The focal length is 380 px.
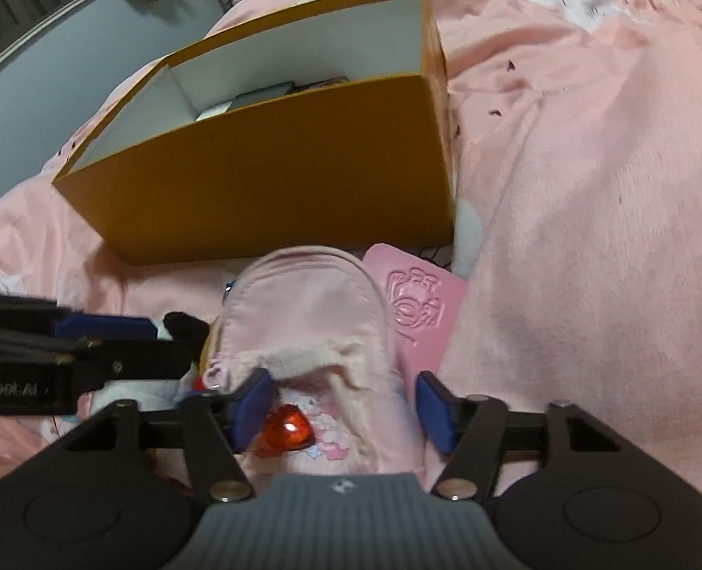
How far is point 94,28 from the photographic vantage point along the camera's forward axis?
1.049 metres

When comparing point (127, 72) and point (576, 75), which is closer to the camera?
point (576, 75)

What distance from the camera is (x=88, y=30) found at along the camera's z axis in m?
1.029

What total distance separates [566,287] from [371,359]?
7.6 centimetres

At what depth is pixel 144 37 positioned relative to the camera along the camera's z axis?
4.247 ft

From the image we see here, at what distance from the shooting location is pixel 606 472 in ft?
0.173

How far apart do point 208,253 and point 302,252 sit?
6.30 inches

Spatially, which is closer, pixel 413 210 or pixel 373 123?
pixel 373 123

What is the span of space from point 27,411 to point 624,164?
0.741ft

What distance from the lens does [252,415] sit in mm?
103

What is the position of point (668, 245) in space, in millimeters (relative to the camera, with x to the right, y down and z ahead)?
(100, -13, 91)

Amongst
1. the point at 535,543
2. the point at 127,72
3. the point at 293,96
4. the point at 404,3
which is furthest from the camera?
the point at 127,72

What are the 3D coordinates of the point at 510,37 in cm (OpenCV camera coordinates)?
(16.5, -25.5, 31.6)

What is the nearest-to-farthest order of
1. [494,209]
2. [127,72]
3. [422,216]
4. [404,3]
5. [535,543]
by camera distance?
[535,543] → [494,209] → [422,216] → [404,3] → [127,72]

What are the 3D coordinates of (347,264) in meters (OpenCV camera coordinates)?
(-0.001, -0.008, 0.148)

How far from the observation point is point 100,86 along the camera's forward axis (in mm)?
1175

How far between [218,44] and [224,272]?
255 millimetres

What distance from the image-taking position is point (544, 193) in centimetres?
16.0

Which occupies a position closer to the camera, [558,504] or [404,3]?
[558,504]

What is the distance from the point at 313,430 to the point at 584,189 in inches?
5.65

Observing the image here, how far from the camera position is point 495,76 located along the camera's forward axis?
30.6 cm

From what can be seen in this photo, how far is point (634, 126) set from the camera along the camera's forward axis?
0.405 feet

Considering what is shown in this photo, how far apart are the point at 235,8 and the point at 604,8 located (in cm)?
68.4
